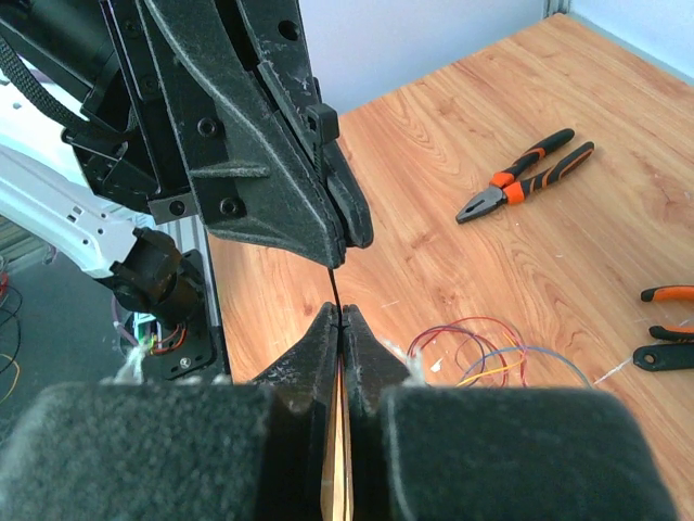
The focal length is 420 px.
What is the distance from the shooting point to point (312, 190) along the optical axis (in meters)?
0.109

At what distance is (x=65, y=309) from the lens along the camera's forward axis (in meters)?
0.667

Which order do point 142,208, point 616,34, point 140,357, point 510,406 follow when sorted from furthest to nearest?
1. point 616,34
2. point 140,357
3. point 142,208
4. point 510,406

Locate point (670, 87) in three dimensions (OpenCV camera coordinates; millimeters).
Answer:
(447, -233, 571)

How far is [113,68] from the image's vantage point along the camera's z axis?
0.669 feet

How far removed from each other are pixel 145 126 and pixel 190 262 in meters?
0.497

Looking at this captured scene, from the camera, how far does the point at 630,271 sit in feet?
1.466

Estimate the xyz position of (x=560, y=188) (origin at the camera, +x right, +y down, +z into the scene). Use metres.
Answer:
(0.274, -0.088, 0.531)

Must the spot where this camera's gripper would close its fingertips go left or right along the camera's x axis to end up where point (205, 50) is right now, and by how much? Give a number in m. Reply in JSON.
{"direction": "left", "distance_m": 0.035}

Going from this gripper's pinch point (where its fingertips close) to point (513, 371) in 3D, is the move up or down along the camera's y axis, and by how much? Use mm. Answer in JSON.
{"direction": "down", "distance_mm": 96}

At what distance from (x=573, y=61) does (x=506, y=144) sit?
0.205m

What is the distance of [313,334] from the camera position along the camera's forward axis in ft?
0.364

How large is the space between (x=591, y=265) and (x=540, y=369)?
0.137m

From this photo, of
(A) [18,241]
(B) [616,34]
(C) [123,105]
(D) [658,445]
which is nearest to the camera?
(C) [123,105]

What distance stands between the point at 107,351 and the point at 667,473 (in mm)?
654

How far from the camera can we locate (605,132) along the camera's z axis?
0.559m

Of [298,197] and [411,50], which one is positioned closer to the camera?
[298,197]

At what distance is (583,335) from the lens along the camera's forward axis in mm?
424

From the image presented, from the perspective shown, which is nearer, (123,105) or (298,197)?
(298,197)

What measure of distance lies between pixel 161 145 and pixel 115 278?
351mm

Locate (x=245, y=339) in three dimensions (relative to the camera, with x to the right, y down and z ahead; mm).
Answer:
(-125, 104, 537)

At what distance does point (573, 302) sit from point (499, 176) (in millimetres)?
186

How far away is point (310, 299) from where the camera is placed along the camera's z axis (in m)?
0.544

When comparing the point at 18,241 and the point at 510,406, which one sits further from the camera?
the point at 18,241

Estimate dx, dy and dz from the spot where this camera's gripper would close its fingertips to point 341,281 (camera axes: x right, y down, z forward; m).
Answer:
(0.003, 0.011, 0.397)

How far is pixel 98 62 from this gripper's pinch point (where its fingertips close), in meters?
0.168

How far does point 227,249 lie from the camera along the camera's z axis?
637mm
